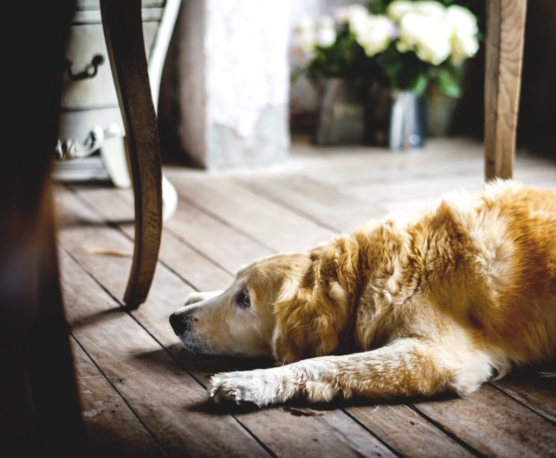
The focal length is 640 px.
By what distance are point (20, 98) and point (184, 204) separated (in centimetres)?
210

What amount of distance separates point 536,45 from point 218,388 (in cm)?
378

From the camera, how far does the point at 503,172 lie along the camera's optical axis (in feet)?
6.93

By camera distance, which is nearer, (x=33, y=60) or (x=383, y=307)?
(x=33, y=60)

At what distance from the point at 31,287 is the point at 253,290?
0.73 meters

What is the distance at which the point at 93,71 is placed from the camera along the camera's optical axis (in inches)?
84.5

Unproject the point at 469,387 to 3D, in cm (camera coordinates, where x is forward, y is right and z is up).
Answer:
(147, 44, -36)

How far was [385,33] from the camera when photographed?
383cm

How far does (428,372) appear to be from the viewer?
1417mm

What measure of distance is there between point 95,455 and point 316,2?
12.3 ft

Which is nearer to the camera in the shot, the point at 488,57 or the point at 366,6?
the point at 488,57

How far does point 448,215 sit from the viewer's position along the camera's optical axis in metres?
1.60

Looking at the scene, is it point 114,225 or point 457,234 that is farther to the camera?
point 114,225

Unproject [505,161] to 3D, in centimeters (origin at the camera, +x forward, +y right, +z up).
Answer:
(210, 75, 22)

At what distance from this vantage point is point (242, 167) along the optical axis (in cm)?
359

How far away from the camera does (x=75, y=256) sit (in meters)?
2.33

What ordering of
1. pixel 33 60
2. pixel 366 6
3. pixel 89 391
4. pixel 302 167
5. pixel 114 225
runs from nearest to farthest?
pixel 33 60 < pixel 89 391 < pixel 114 225 < pixel 302 167 < pixel 366 6

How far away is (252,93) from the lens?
11.4ft

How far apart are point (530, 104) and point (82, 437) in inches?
162

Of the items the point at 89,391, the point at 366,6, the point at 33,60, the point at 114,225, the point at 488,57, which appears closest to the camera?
the point at 33,60

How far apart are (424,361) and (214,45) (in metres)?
2.38

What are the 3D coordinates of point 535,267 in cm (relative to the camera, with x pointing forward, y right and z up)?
(151, 61, -9)

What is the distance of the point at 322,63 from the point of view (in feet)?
13.2
